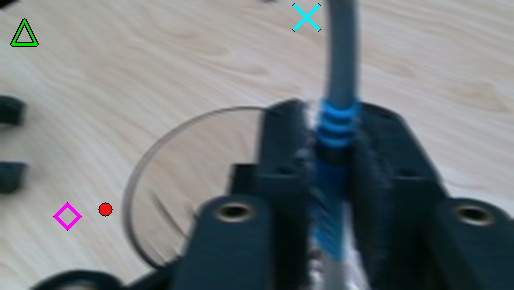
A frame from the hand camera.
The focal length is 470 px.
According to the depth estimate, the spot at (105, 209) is thirty-one centimetres from the camera.
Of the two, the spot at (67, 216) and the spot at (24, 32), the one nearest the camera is the spot at (67, 216).
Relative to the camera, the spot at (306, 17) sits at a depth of forty centimetres.
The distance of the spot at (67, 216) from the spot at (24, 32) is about twenty-six centimetres.
